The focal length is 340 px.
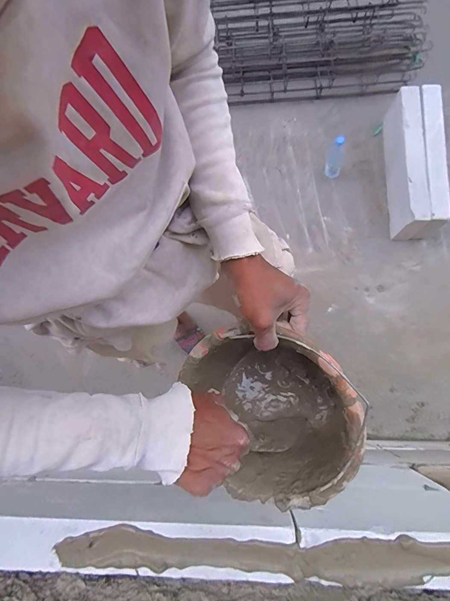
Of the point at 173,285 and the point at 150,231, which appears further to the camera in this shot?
the point at 173,285

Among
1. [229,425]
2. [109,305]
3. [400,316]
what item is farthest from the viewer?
[400,316]

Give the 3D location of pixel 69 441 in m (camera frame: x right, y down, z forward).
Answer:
(-0.147, 0.134, 0.323)

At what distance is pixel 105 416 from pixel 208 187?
0.881 ft

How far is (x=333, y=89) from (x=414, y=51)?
14.99 inches

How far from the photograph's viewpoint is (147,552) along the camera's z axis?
20.71 inches

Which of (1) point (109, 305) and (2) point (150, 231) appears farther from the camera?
(1) point (109, 305)

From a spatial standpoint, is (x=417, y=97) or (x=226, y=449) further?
(x=417, y=97)

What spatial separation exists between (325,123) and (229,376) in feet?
4.844

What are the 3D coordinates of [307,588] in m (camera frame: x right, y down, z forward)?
(0.138, 0.485, 0.572)

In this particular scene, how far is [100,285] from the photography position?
34.3 centimetres

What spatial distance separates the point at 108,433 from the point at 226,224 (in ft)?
0.824

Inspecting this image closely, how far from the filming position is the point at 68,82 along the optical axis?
0.212 metres

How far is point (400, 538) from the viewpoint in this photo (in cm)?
50.7

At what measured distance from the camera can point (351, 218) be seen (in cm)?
155.9

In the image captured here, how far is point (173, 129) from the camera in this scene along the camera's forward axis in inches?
13.44

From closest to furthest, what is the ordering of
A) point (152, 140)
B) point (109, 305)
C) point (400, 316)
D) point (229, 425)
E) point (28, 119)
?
1. point (28, 119)
2. point (152, 140)
3. point (229, 425)
4. point (109, 305)
5. point (400, 316)

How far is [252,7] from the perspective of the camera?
4.742ft

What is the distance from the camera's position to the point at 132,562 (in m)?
0.523

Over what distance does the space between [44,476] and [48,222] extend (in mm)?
734

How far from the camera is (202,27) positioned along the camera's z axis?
1.070ft

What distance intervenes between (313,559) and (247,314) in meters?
0.400

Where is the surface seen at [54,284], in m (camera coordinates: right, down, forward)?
(-0.162, -0.015, 0.323)
